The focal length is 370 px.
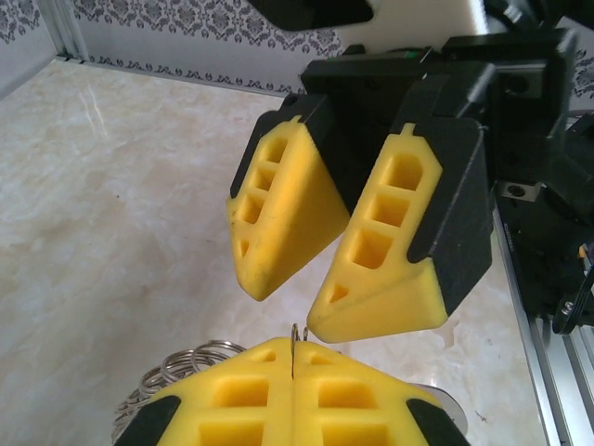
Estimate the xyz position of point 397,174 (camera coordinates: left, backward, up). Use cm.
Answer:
(-3.0, -10.3, 1.5)

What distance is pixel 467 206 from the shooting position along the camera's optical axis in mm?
93

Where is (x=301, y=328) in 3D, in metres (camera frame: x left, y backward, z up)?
(-0.009, -0.333, -0.093)

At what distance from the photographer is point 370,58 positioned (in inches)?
5.12

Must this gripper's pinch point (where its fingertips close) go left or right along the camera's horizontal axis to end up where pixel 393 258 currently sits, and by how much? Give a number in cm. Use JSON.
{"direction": "right", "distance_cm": 2.5}

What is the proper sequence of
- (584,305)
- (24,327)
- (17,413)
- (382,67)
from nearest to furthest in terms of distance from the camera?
(382,67), (17,413), (24,327), (584,305)

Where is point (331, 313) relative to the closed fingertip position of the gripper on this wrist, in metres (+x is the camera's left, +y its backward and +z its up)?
(-0.010, -0.006, 0.010)

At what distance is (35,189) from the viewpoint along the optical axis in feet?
1.392

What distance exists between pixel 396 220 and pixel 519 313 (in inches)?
13.28

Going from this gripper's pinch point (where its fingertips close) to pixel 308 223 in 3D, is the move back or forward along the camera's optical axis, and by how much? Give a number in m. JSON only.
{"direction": "forward", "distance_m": 0.050}

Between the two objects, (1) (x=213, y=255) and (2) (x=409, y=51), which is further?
(1) (x=213, y=255)

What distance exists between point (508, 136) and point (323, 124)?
0.201 ft

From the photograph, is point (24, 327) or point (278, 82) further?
point (278, 82)

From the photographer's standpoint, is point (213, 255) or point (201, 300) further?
point (213, 255)

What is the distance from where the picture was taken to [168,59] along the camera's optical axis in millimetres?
682

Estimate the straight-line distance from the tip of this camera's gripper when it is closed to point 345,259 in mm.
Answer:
30

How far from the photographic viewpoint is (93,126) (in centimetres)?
51.0

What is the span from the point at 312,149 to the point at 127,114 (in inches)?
19.26

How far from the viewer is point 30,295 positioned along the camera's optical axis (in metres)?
0.336

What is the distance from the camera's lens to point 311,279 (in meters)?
0.369

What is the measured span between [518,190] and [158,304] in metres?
0.306

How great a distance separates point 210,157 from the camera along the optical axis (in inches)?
19.02

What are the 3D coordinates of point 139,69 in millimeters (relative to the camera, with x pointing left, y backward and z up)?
(295, -708, 306)

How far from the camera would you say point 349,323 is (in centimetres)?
10.2

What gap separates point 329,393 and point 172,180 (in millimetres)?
416

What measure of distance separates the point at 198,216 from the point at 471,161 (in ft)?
1.176

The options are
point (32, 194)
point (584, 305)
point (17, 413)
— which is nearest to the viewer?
point (17, 413)
